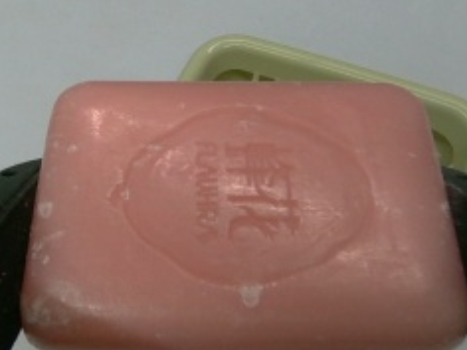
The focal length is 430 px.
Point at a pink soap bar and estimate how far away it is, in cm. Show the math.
Pixel: (242, 232)
Opposite edges: (34, 218), (450, 218)
Span in the image = 450 - 34 = 416 px
True span ≈ 7.1 cm
Depth = focal length · true span / span in the image = 430 · 7.1 / 416 = 7.3 cm
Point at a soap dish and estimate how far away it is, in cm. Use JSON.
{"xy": [236, 58], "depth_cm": 18.9}
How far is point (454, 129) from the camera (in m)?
0.16
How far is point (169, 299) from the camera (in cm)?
6.6
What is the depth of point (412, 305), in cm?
6.6
